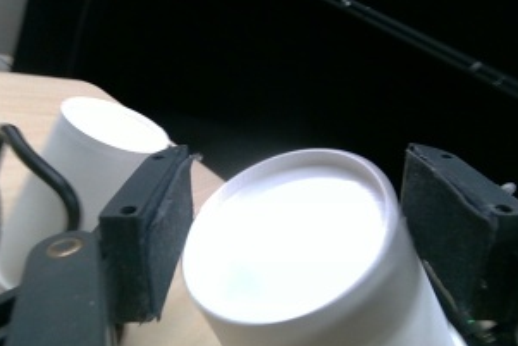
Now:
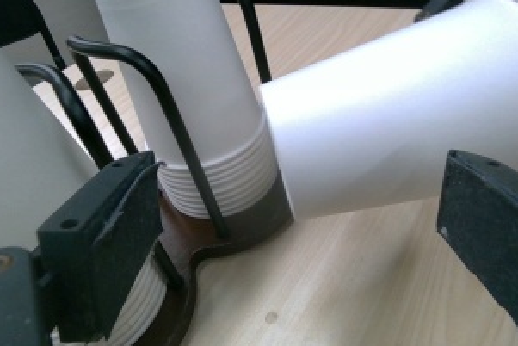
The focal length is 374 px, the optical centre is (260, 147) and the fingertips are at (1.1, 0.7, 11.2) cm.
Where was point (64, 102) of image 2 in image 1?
out of view
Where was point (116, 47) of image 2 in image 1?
[48, 168]
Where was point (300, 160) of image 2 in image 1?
out of view
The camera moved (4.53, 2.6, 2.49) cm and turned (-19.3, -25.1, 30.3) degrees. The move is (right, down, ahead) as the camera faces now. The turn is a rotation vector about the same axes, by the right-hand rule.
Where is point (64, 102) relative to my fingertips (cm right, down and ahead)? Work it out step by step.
In image 1: out of view, so can't triangulate
Estimated depth: about 13.0 cm
Right of the camera = (x - centre x) * depth / focal length = (64 - 260) * 13.0 / 374 = -6.8 cm
Down from the camera = (y - centre y) * depth / focal length = (102 - 147) * 13.0 / 374 = -1.6 cm
Offset = (right, down, depth) - fingertips = (-6.8, -1.6, 13.0) - (1.1, 0.7, 11.2) = (-7.9, -2.3, 1.8) cm
If I closed now, would that point be between the fingertips? no
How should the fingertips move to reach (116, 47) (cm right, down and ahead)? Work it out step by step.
In image 1: (48, 168)
Lens distortion: small
Without the rotation = (48, 168) rotated by (19.3, 25.1, -30.3) degrees = (228, 102)
Shift in x = 228 - 116 = 112 px
Pixels from centre = 228 - 260 = -32 px
Depth = (focal length * move right - pixels from centre * move ahead) / shift = (374 * 4.53 - (-32) * 2.49) / 112 = (1694.22 - (-79.68)) / 112 = 1773.9 / 112 = 15.8 cm
Right of the camera = (x - centre x) * depth / focal length = (116 - 260) * 15.8 / 374 = -6.1 cm
Down from the camera = (y - centre y) * depth / focal length = (47 - 147) * 15.8 / 374 = -4.2 cm
Offset = (right, down, depth) - fingertips = (-6.1, -4.2, 15.8) - (1.1, 0.7, 11.2) = (-7.2, -4.9, 4.6) cm
If I closed now, would that point be between the fingertips? no
